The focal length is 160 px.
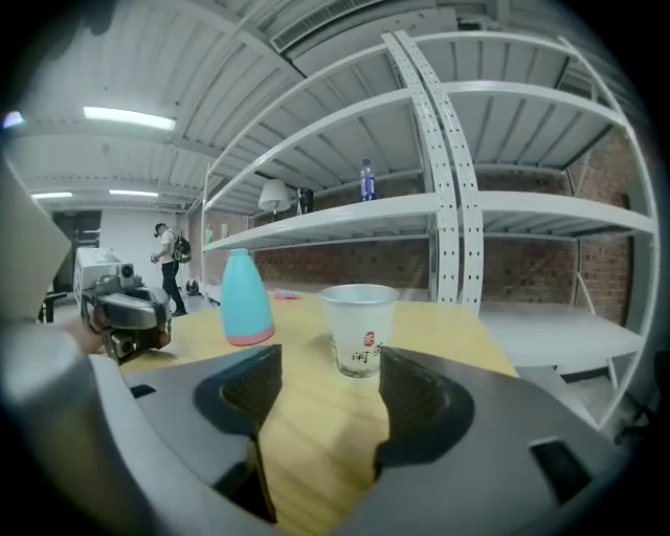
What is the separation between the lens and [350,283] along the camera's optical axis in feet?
4.015

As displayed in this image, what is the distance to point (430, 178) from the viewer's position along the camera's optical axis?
0.716m

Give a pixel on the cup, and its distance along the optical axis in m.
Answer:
(358, 330), 0.125 m

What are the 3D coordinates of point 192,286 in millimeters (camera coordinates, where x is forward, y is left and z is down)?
(3248, 3553, 456)

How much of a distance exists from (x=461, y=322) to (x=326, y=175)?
110.2cm

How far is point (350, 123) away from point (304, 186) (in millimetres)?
695

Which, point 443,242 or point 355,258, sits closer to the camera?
point 443,242

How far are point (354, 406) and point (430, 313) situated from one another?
28.8 centimetres

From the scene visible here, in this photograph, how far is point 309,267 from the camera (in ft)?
4.718

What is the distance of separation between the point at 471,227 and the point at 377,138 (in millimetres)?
622

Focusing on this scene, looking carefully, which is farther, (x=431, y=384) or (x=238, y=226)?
(x=238, y=226)

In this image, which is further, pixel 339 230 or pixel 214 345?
pixel 339 230

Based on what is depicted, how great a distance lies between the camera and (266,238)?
838mm

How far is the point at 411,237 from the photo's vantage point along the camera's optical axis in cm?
89.8

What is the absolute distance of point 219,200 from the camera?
114.6 cm

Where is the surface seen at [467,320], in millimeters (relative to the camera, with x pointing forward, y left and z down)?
(251, -273, 105)

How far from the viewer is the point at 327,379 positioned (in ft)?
0.493

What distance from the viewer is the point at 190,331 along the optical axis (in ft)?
0.753
